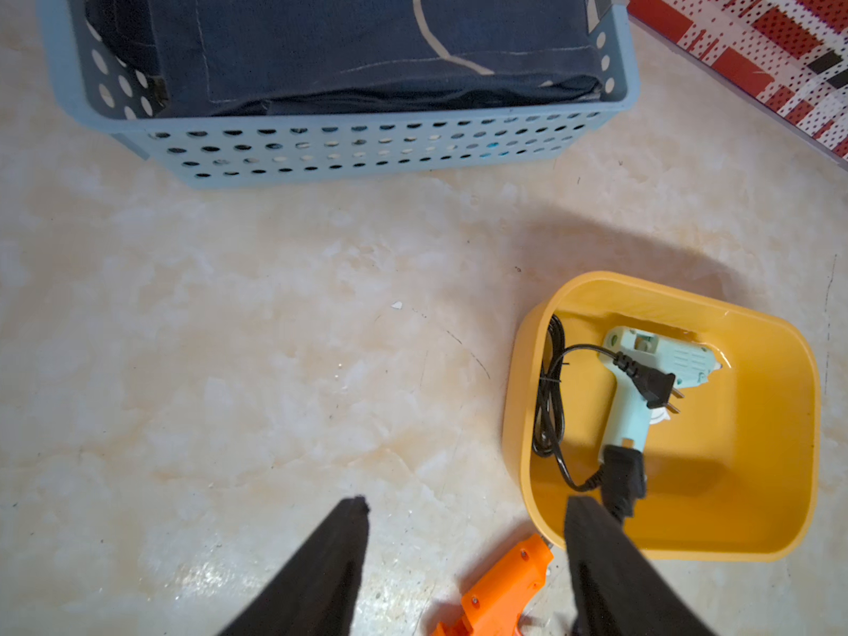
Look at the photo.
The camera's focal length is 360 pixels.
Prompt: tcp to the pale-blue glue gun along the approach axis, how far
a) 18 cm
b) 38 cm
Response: a)

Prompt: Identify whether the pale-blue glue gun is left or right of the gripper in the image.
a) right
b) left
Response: a)

